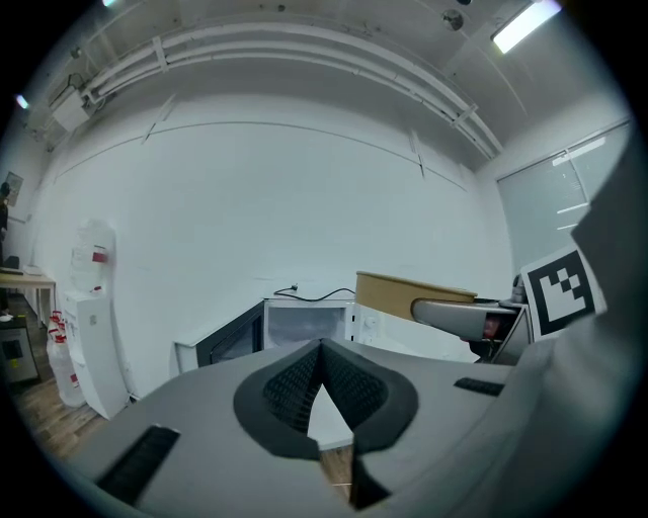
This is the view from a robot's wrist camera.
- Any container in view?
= yes
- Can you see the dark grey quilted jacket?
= no
